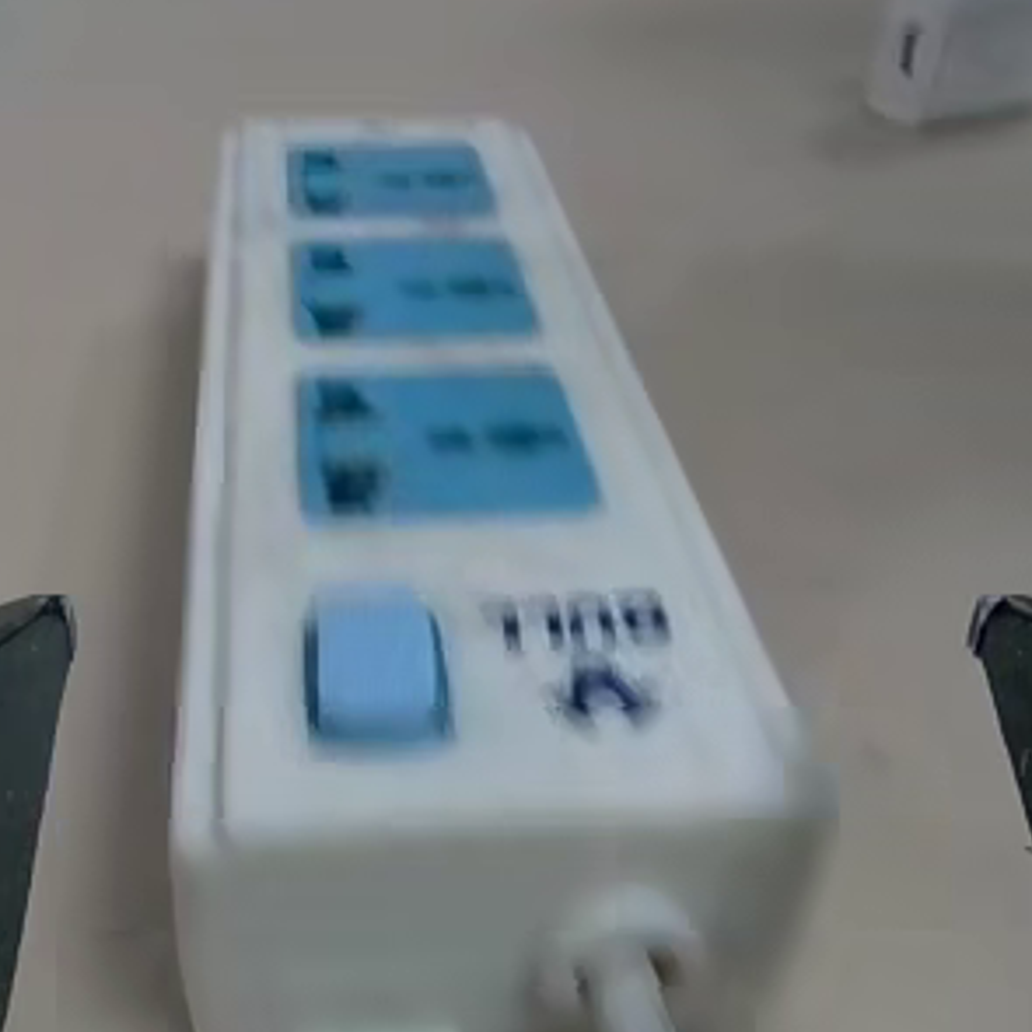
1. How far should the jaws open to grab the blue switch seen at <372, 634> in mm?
It measures about 12 mm.
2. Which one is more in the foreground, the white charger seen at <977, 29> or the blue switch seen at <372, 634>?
The closer one is the blue switch.
